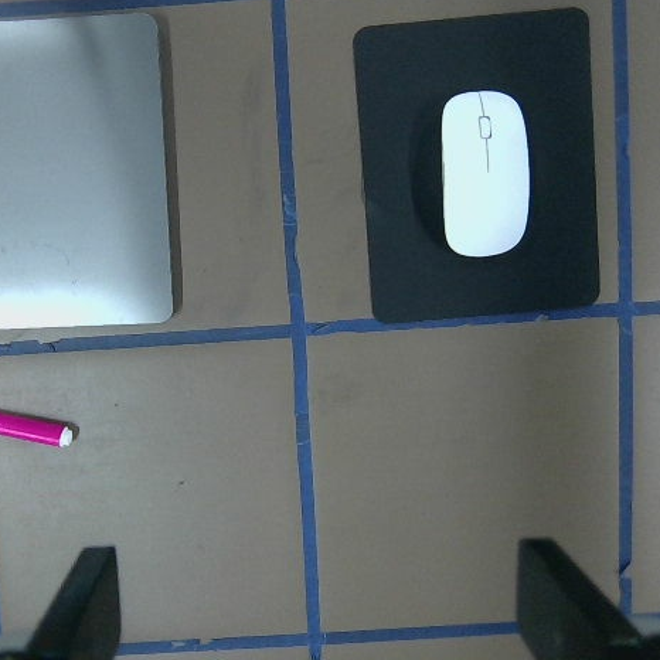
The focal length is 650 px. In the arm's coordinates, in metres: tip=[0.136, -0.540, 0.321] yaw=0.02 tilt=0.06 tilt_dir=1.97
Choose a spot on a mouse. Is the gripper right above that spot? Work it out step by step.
Mouse: at (483, 170)
Going straight down, the gripper lands at: (292, 380)
Gap right in the picture ≈ 0.132 m
Gap up in the picture ≈ 0.146 m
Picture right, in the arm's axes = (cos(yaw), sin(yaw)) = (cos(0.02), sin(0.02)) = (1.000, 0.020)
Picture up, in the arm's axes = (-sin(yaw), cos(yaw)) = (-0.020, 1.000)
Move = gap right × picture right + gap up × picture up = 0.132 × (1.000, 0.020) + 0.146 × (-0.020, 1.000) = (0.129, 0.149) m
Target = tip + move = (0.136, -0.540) + (0.129, 0.149) = (0.265, -0.391) m
Distance to move = √(0.129² + 0.149²) = 0.197 m
Lined up (within 0.02 m)? 0.197 ≥ 0.02, so no
